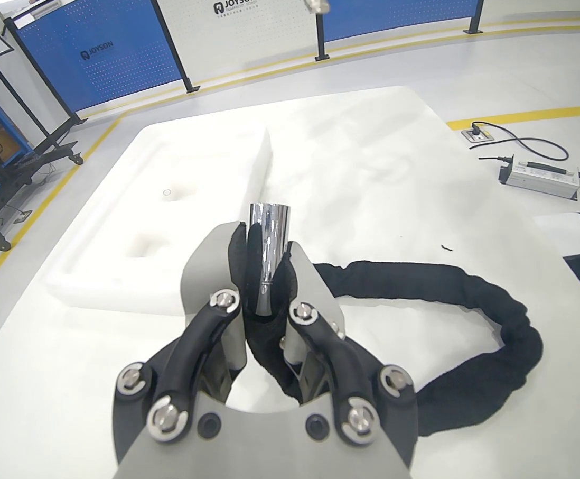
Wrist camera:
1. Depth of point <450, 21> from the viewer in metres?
2.4 meters
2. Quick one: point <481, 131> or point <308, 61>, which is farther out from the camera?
point <308, 61>
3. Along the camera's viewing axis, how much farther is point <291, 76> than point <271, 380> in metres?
2.2 meters
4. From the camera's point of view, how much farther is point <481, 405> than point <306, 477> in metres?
0.1 meters
